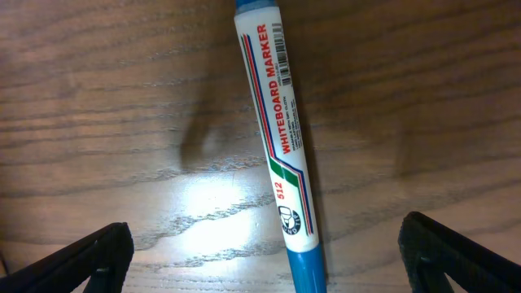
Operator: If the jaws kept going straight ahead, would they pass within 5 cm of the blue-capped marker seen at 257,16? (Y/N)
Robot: N
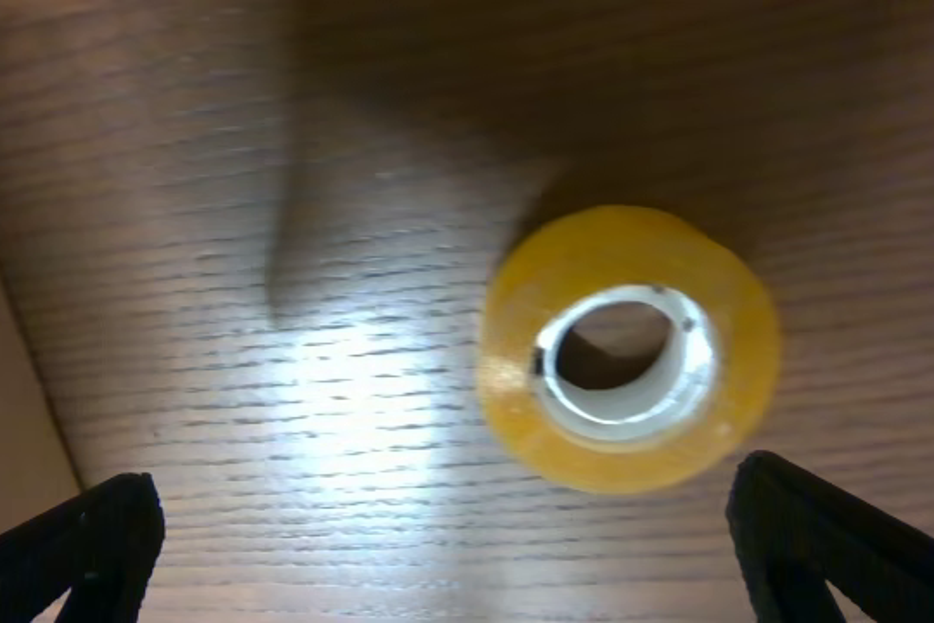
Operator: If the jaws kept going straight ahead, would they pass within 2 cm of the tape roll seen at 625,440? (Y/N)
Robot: N
